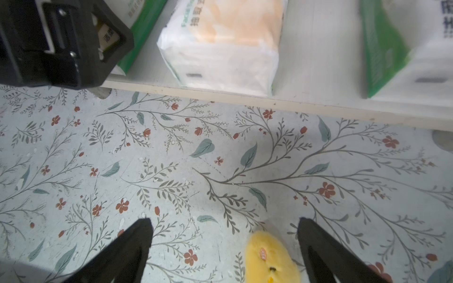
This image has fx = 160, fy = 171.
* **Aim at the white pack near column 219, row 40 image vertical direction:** up
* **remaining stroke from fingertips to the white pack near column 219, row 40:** 5.7 centimeters
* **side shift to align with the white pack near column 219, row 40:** 0.4 centimeters left
